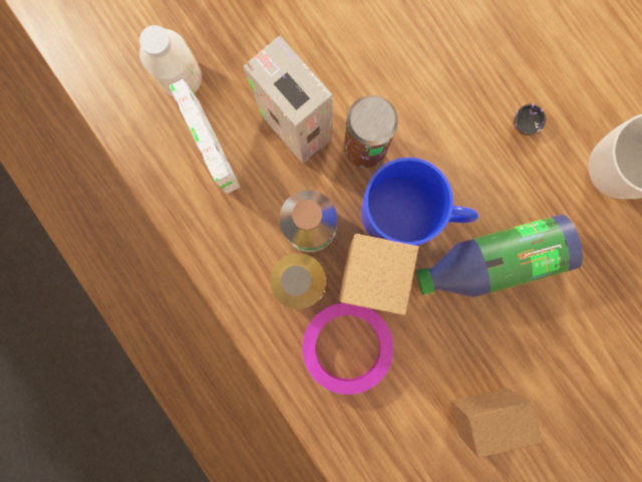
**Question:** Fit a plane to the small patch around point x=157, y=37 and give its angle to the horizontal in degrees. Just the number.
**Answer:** 0

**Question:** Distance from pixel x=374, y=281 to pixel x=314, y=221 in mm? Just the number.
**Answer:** 104

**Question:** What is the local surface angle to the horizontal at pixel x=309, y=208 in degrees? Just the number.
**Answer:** 0

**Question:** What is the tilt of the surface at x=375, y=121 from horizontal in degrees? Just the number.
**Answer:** 0

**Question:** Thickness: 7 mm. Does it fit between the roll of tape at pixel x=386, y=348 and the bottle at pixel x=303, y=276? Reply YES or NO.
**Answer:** YES

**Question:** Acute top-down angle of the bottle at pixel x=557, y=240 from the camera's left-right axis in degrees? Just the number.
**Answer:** 15

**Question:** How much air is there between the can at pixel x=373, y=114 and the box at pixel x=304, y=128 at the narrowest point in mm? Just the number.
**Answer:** 15

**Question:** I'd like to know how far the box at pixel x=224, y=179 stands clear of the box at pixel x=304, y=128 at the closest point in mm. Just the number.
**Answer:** 62

